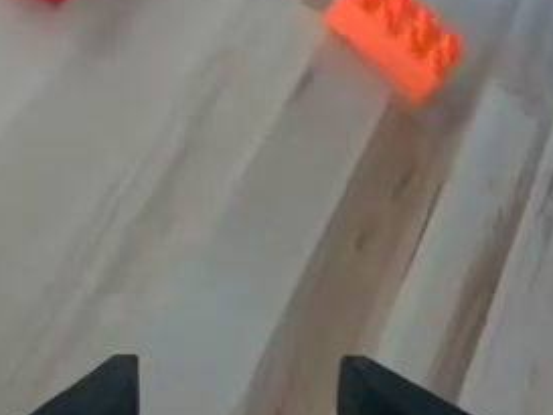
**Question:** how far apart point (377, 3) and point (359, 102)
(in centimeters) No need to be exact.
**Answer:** Somewhere around 5 centimeters.

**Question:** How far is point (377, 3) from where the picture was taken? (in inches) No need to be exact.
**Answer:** Point (377, 3) sits about 13 inches away.

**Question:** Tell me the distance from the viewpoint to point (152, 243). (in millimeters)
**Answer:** About 264 millimeters.

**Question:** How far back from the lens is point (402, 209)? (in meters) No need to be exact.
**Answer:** I'd estimate 0.32 meters.

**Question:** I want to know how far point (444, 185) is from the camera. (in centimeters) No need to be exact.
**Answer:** About 34 centimeters from the camera.

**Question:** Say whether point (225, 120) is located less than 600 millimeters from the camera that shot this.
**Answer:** Yes

